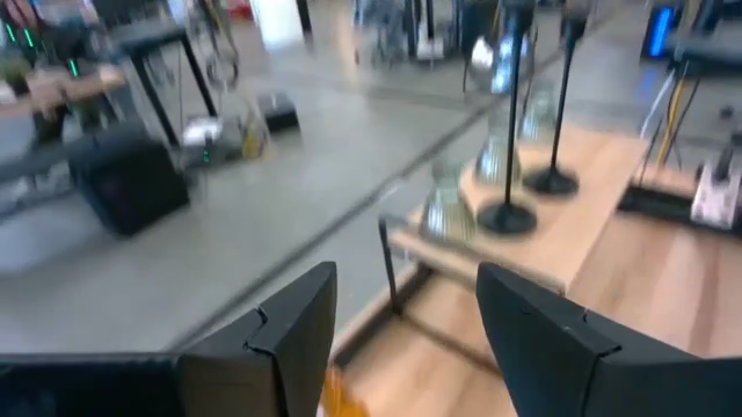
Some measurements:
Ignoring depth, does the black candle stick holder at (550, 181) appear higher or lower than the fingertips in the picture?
In the picture, the black candle stick holder at (550, 181) appears higher than the fingertips.

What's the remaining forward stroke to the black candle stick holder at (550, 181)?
0.366 m forward.

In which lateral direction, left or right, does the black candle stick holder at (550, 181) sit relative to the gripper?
Right, that's it.

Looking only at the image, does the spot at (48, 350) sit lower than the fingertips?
Yes.

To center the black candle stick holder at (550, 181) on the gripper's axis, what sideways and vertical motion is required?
You'd move 0.213 m right and 0.071 m down.

